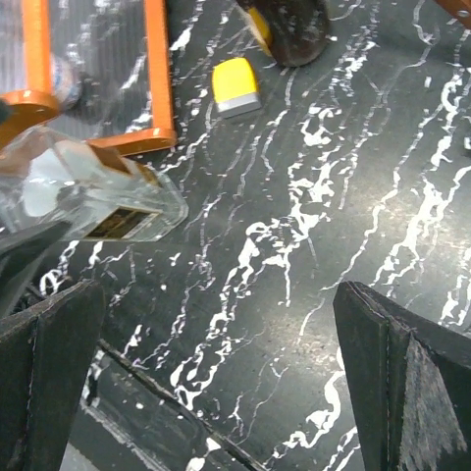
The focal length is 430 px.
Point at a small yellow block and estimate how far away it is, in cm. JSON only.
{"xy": [234, 83], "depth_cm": 43.3}
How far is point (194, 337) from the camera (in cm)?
46.3
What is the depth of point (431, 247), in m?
0.395
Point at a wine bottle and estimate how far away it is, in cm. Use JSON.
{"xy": [288, 24], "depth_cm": 36.1}
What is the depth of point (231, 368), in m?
0.450
